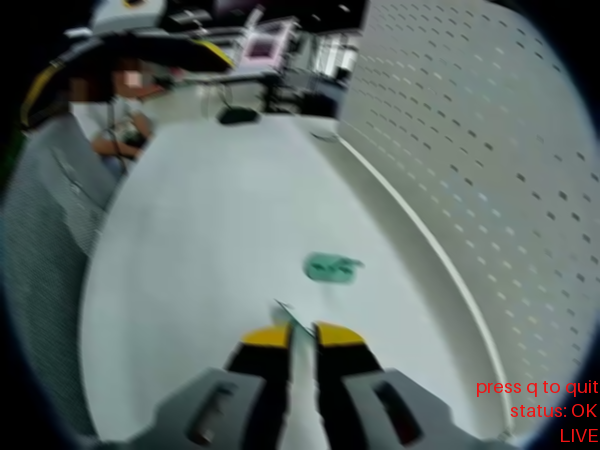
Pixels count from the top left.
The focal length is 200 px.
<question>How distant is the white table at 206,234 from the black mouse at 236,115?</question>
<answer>~0.344 m</answer>
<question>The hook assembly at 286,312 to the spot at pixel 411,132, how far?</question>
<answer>~0.277 m</answer>
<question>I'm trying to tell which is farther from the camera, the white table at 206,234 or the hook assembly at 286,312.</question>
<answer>The white table</answer>
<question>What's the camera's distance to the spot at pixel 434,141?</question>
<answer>~0.196 m</answer>
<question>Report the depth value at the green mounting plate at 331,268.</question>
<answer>~0.172 m</answer>
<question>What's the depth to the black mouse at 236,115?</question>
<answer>~0.383 m</answer>
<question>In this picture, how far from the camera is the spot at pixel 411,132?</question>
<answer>~0.226 m</answer>
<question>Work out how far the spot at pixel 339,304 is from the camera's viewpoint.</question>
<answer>~0.158 m</answer>
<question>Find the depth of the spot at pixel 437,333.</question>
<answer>~0.146 m</answer>
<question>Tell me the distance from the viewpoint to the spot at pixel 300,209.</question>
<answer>~0.228 m</answer>
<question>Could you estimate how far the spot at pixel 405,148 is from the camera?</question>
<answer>~0.247 m</answer>
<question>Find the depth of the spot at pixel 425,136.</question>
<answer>~0.206 m</answer>
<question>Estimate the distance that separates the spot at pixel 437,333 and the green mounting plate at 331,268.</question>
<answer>~0.132 m</answer>
